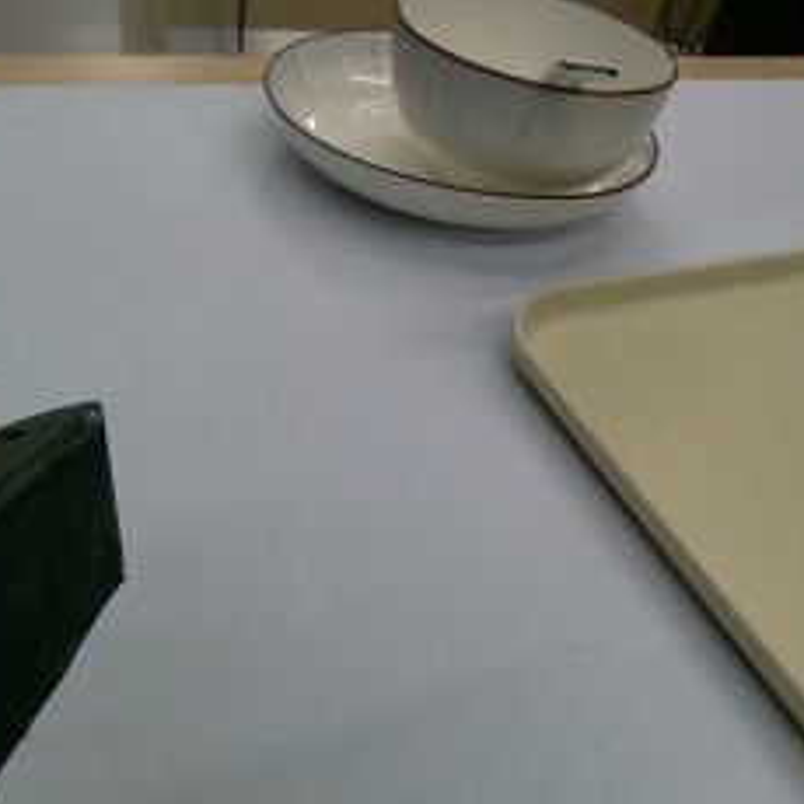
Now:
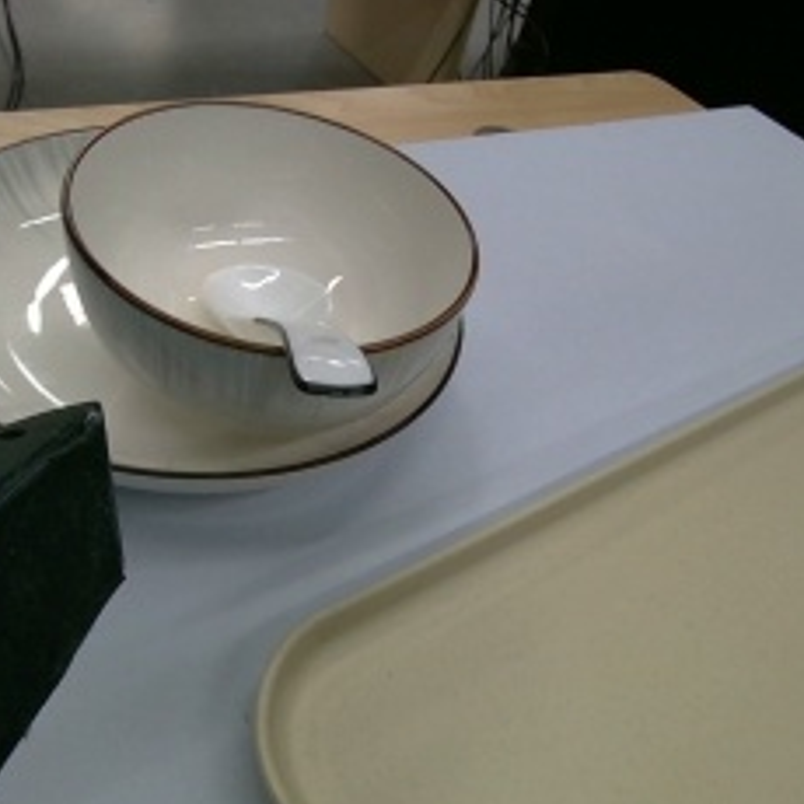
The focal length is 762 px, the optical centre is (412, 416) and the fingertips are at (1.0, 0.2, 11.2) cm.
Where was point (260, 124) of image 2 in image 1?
out of view
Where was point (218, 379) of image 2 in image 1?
[497, 113]
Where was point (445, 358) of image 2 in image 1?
[643, 163]
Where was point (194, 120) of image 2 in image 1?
out of view
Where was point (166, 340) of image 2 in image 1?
[466, 84]
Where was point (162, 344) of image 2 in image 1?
[462, 88]
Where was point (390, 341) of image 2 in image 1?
[614, 92]
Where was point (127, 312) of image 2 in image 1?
[442, 67]
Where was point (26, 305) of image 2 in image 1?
[349, 114]
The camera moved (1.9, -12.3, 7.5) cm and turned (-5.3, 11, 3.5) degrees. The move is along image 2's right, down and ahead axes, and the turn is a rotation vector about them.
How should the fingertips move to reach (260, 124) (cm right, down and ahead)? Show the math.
Match in image 1: out of view, so can't triangulate
Estimated depth ≈ 24.3 cm
Right of the camera = (x − centre x) × depth ÷ focal length = (260 − 412) × 24.3 ÷ 762 = -4.8 cm
Down from the camera = (y − centre y) × depth ÷ focal length = (124 − 416) × 24.3 ÷ 762 = -9.3 cm
Offset = (right, down, depth) − fingertips = (-4.8, -9.3, 24.3) − (1.0, 0.2, 11.2) = (-5.8, -9.5, 13.1) cm
Between the fingers? no
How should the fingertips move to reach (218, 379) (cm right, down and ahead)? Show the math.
Match in image 1: (497, 113)
Lens distortion: small
Without the rotation = (497, 113) rotated by (5.3, -11, -3.5) degrees = (329, 28)
Disparity in y = 28 − 379 = -351 px
Pixels from centre = 28 − 416 = -388 px
Depth = (focal length × move down − pixels from centre × move ahead) ÷ disparity = (762 × (-12.3) − (-388) × 7.5) ÷ (-351) = (-9372.6 − (-2910)) ÷ (-351) = -6462.6 ÷ (-351) = 18.4 cm
Right of the camera = (x − centre x) × depth ÷ focal length = (218 − 412) × 18.4 ÷ 762 = -4.7 cm
Down from the camera = (y − centre y) × depth ÷ focal length = (379 − 416) × 18.4 ÷ 762 = -0.9 cm
Offset = (right, down, depth) − fingertips = (-4.7, -0.9, 18.4) − (1.0, 0.2, 11.2) = (-5.7, -1.1, 7.2) cm
Between the fingers? no
